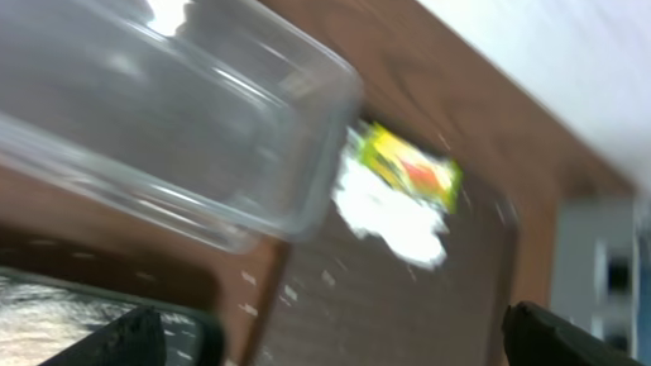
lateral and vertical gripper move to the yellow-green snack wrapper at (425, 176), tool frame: Right 4 inches, down 5 inches.
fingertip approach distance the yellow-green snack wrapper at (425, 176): 13 inches.
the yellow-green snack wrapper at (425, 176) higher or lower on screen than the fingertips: Higher.
